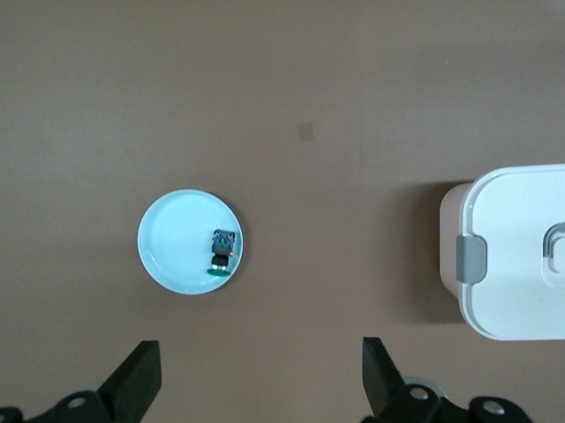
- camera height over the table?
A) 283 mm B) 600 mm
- B
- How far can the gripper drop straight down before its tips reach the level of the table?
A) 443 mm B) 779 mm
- A
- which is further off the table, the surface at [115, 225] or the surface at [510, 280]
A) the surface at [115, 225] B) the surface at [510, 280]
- B
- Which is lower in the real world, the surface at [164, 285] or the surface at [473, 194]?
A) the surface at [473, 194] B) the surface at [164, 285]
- B
